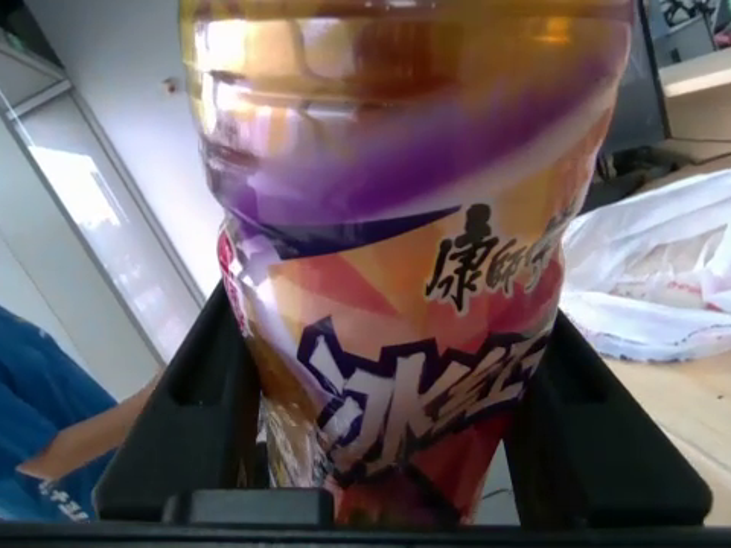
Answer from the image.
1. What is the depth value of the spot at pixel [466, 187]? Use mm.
62 millimeters
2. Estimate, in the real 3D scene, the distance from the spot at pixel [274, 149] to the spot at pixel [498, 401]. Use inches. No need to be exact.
2 inches
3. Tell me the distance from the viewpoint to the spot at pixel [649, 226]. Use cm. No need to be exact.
71 centimeters
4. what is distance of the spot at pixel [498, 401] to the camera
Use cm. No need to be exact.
9 centimeters
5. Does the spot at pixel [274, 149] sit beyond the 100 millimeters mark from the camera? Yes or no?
no
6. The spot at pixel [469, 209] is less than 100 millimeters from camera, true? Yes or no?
yes
